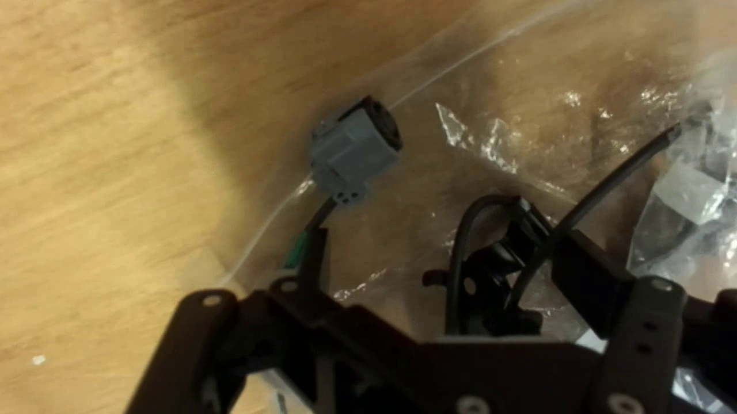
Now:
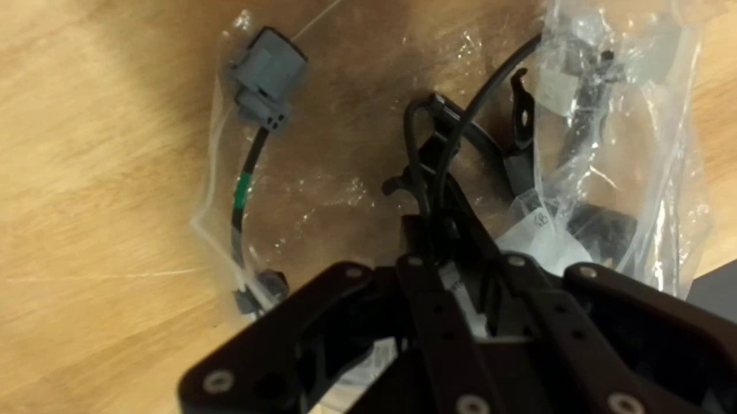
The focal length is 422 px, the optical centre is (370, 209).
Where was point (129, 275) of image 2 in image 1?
hidden
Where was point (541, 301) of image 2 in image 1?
on the gripper
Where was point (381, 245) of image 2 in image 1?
hidden
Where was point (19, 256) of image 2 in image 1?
[101, 353]
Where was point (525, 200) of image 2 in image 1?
hidden
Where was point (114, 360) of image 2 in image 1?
out of view
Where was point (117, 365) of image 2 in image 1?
out of view
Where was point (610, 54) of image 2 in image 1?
out of view
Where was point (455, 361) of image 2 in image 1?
on the gripper
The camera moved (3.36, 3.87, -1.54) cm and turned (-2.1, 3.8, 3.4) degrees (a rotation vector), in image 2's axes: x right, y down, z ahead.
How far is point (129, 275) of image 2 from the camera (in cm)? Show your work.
Match in image 1: hidden, so can't triangulate
Estimated depth ~ 19.6 cm
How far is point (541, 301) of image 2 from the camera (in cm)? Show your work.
Match in image 1: it moves with the camera, so can't triangulate
Estimated depth ~ 10.1 cm
